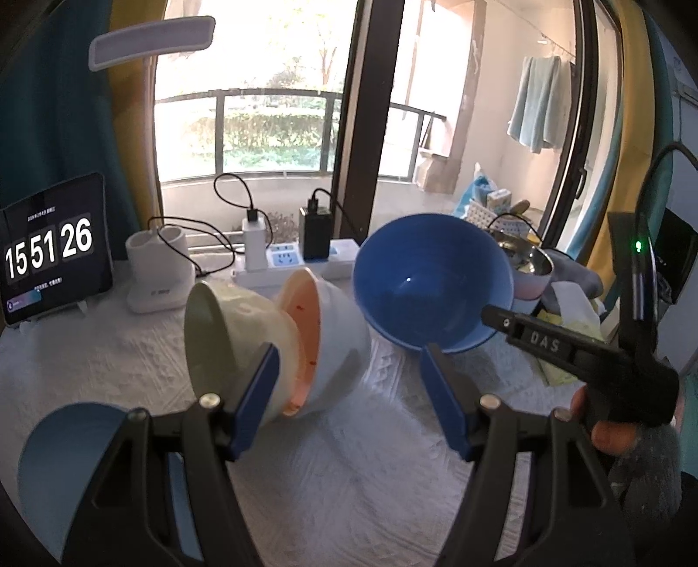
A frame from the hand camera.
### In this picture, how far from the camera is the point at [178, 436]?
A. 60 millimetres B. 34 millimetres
A

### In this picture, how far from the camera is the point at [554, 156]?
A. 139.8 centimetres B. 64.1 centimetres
A

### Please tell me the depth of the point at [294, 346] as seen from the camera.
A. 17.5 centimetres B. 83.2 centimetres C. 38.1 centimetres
A

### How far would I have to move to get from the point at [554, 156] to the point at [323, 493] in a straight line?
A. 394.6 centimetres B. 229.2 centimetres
B

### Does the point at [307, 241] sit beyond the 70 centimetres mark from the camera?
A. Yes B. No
B

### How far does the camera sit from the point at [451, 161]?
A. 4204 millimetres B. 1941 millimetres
B

